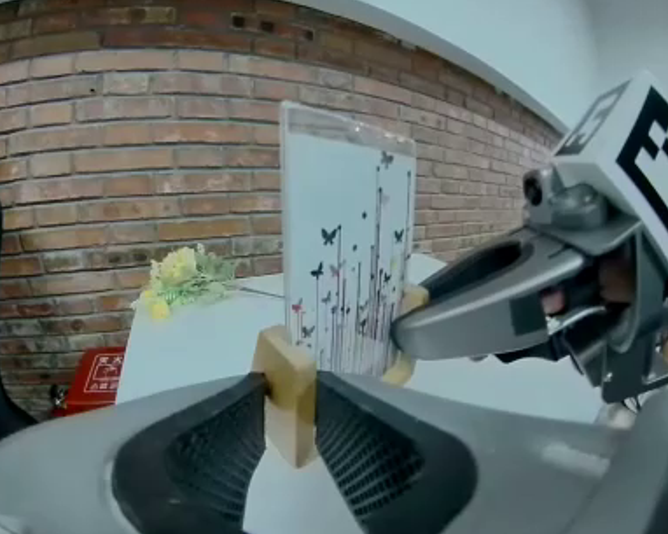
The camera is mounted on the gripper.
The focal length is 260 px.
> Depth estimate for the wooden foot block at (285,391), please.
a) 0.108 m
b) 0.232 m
a
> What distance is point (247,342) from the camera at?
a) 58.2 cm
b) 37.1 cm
b
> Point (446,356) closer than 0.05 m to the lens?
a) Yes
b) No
b
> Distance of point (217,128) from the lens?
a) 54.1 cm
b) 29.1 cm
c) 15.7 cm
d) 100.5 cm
a
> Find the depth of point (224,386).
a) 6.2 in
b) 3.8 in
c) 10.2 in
b
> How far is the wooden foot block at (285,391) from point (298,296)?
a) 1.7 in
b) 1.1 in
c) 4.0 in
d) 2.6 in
a
